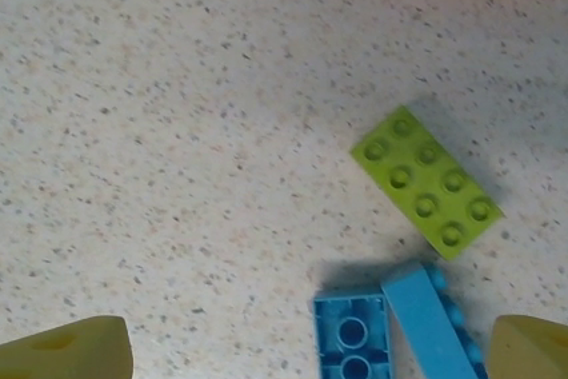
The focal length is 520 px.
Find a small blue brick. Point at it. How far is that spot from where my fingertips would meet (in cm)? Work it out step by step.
Where the fingertips would meet: pixel (308, 342), depth: about 9.3 cm
Small blue brick: pixel (448, 355), depth: about 20.6 cm
Ahead = object depth - fingertip depth = 20.6 - 9.3 = 11.3 cm
Right of the fingertips: about 5.7 cm
Down from the fingertips: about 4.8 cm
Total distance = sqrt(ahead^2 + right^2 + down^2) = sqrt(11.3^2 + 5.7^2 + 4.8^2) = 13.5 cm
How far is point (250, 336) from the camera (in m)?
0.247
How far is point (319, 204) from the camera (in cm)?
24.8
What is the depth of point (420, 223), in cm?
22.3
